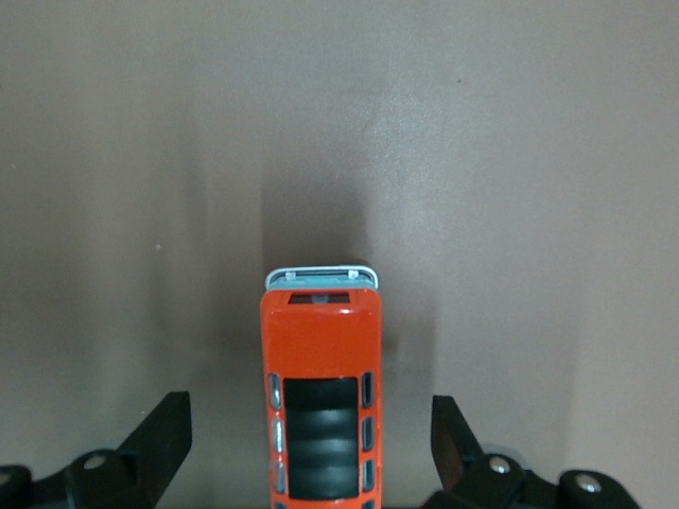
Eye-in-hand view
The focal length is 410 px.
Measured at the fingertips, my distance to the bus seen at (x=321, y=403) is 0.012 m.
